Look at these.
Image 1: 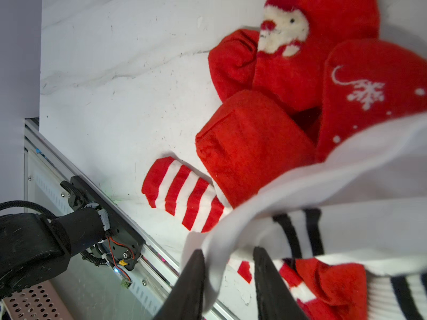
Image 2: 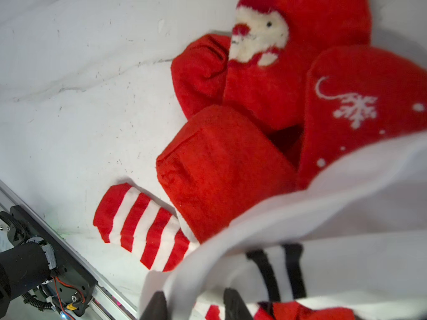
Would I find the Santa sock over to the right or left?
right

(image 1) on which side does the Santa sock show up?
right

